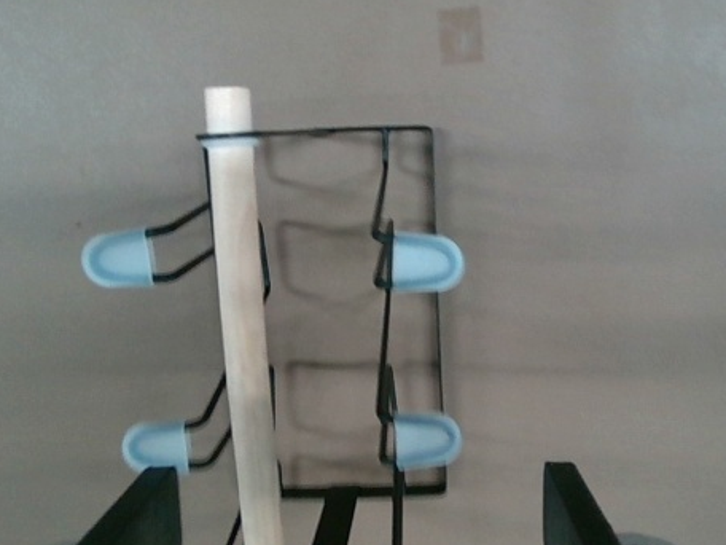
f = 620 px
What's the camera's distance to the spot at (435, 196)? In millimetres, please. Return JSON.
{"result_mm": 357}
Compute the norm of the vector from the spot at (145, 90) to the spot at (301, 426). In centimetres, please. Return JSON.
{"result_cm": 22.4}
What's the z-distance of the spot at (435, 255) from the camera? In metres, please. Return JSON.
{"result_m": 0.215}
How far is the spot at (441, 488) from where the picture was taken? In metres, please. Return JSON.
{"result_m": 0.400}
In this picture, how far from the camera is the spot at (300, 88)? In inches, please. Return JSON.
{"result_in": 13.8}
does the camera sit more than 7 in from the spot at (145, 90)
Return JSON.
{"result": true}
